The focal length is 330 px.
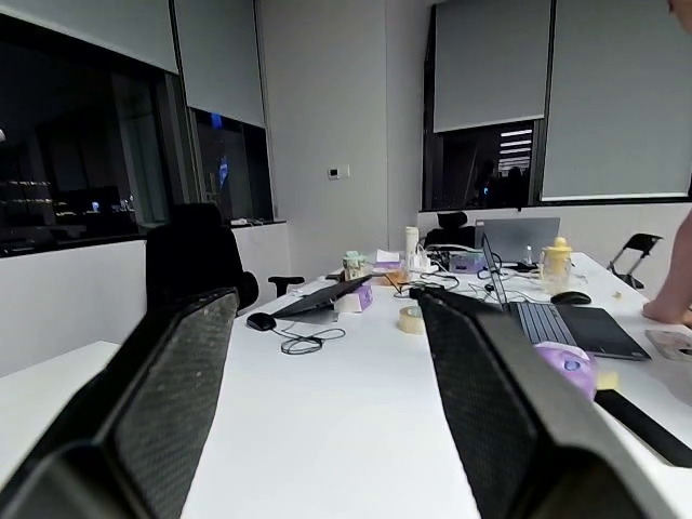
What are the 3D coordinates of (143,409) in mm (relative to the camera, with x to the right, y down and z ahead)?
(-34, 23, 58)

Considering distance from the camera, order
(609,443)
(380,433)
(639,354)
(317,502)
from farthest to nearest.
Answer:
(639,354) → (380,433) → (317,502) → (609,443)

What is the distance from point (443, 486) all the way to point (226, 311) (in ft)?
1.345

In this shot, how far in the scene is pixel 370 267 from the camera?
1263mm

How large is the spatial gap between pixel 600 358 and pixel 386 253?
94.0cm

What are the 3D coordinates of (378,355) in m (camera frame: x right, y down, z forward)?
(0.093, 0.170, 0.725)

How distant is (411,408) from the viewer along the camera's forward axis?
535mm

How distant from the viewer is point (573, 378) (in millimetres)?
515

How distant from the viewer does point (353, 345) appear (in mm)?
782

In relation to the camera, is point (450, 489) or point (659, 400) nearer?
point (450, 489)

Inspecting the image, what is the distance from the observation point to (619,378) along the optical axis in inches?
22.53

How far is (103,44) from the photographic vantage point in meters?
1.543

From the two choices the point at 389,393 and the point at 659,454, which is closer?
the point at 659,454

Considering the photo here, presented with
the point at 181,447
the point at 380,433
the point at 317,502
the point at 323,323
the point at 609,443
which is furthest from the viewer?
the point at 323,323

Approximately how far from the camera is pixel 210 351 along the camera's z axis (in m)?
0.083

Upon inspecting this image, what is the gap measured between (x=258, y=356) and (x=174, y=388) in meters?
0.722

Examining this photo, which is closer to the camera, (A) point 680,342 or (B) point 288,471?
(B) point 288,471

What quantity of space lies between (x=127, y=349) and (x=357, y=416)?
506mm

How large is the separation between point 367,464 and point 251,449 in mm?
165

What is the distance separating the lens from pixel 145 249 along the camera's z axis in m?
1.644

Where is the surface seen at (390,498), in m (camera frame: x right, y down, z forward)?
(0.062, 0.252, 0.376)

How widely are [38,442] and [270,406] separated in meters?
0.555

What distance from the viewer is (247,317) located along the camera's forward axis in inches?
40.18
